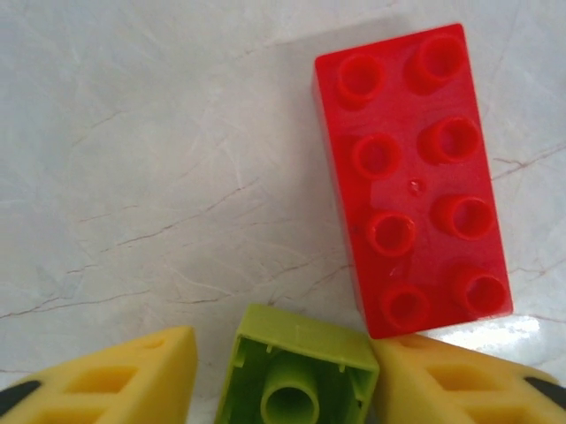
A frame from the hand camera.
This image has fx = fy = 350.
To grasp the red brick at [412, 176], what opening width is needed, in cm? Answer in a sentence. I'd estimate 3.2 cm.
Q: distance between the small green brick at [296, 375] and the red brick at [412, 176], in cm? Tell me briefly. Estimated: 5.1 cm.
Report the longest visible dimension of the red brick at [412, 176]. Answer in cm. Tell me briefly. Somewhere around 6.2 cm.
Please report the distance between the lens and the small green brick at [296, 375]. Answer in cm. Answer in a sentence. The depth is 7.8 cm.
